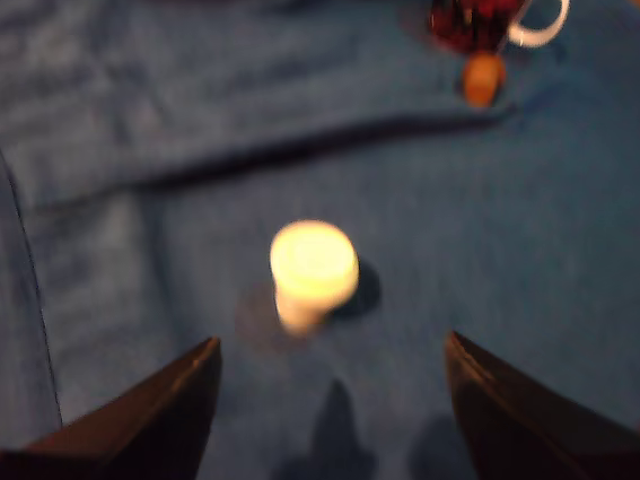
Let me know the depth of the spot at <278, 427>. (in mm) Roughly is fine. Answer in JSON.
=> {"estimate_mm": 199}
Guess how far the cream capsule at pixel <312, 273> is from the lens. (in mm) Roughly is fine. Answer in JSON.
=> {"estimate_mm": 198}
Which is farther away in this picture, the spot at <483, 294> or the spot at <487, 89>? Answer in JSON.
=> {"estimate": "spot at <487, 89>"}
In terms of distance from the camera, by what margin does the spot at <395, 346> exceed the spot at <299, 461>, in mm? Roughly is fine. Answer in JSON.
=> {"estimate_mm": 40}
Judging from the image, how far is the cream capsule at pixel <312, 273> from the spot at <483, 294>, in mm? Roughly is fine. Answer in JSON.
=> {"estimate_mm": 110}
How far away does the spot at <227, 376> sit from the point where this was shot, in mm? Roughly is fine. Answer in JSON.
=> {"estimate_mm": 207}
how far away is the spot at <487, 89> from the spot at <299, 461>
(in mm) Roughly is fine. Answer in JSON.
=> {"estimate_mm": 284}
